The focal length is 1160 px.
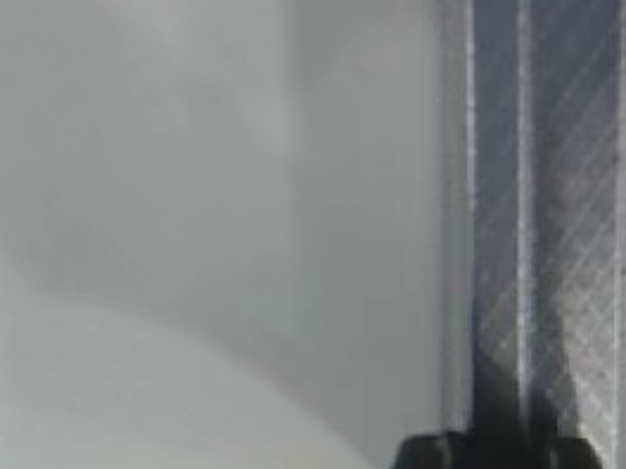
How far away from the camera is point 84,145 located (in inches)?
5.06

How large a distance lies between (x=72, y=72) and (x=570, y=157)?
0.054 metres

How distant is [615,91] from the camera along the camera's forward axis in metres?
0.125

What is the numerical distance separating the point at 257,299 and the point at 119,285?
1.5 cm

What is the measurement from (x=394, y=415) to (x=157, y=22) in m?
0.052

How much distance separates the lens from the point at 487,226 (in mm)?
127

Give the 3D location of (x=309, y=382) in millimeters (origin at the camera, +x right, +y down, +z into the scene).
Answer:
(0, 17, 136)

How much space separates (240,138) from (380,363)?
0.031 meters

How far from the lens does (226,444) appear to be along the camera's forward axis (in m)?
0.137

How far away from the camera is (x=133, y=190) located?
0.426 feet

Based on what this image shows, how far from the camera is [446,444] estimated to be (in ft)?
0.375

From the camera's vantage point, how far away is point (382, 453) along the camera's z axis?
0.138 metres

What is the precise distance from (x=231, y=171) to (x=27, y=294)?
0.084 ft

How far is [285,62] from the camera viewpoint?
0.127 metres

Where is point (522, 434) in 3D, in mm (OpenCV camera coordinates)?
(23, 23, 129)

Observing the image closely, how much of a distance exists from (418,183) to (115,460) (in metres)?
0.047

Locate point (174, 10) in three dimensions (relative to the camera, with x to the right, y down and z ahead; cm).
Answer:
(-1.4, -2.3, 12.5)

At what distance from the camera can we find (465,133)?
126mm
